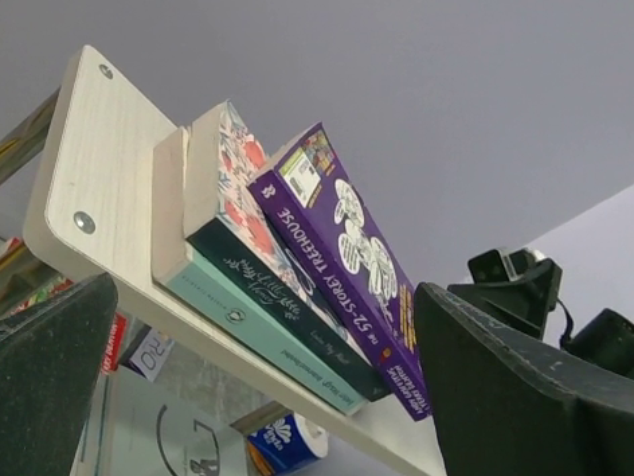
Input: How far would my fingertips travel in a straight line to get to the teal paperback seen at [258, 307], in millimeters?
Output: 152 mm.
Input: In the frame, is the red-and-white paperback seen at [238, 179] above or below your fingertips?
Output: Above.
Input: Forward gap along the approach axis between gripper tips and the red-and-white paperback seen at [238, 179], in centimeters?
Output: 14.0 cm.
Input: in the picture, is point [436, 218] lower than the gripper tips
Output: No.
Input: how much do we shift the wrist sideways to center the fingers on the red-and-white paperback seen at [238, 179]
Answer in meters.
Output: 0.022 m to the left.
